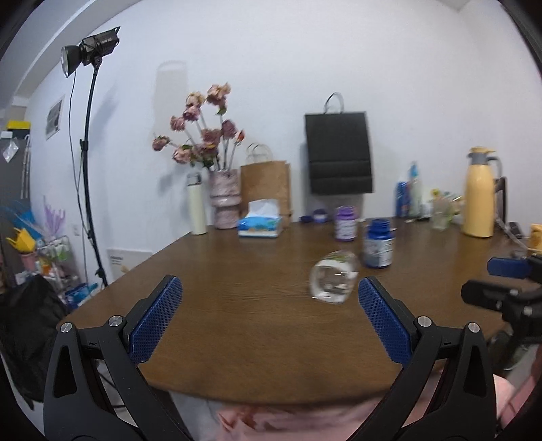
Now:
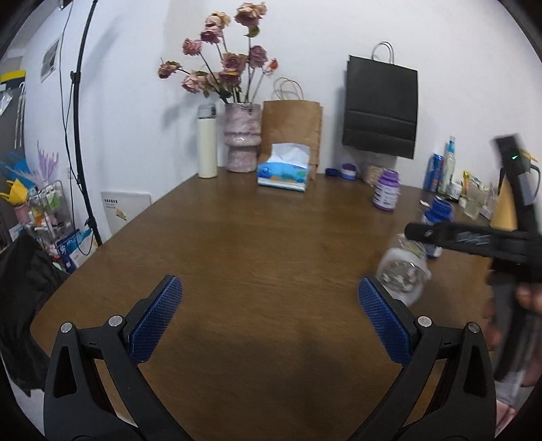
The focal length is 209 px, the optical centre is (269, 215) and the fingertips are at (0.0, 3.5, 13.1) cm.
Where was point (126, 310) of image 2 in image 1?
[126, 311]
